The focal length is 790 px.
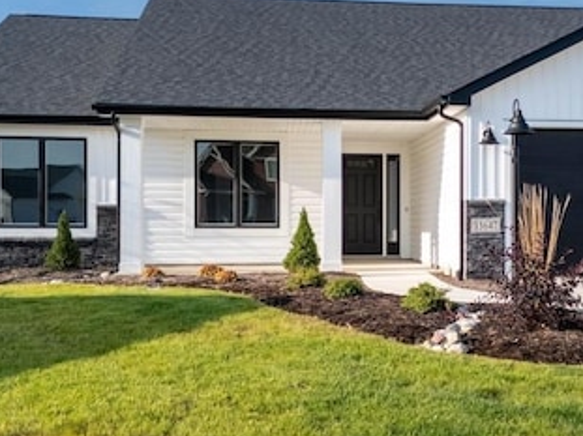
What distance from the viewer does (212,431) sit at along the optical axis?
444 cm

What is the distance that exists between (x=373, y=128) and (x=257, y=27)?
4.01 meters

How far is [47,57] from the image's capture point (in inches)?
700

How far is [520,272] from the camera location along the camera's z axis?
23.2 ft

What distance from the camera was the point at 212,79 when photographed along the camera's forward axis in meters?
14.8

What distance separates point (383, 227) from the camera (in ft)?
56.4

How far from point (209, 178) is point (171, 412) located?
10.6 m

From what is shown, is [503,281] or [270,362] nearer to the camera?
[270,362]

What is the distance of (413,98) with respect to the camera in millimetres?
14238

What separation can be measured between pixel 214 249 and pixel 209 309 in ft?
22.4

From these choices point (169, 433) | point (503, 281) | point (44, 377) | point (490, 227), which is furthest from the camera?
point (490, 227)

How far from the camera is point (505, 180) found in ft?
40.4

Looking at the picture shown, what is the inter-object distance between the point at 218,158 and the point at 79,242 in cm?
310

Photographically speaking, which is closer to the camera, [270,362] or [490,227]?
[270,362]

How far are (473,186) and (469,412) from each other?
8.06m

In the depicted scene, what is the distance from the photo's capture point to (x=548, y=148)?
12447 millimetres

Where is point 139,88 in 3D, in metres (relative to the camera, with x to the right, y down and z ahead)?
(-2.58, -2.23, 14.29)

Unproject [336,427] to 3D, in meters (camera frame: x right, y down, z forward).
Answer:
(0.25, 1.18, 4.38)

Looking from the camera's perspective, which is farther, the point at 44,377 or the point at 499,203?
the point at 499,203

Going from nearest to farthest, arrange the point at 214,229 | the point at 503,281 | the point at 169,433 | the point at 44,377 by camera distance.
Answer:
the point at 169,433, the point at 44,377, the point at 503,281, the point at 214,229

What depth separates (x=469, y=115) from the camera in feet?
40.3

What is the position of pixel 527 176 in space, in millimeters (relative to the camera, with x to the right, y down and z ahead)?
(3821, -679, 12423)

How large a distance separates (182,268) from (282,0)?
737cm
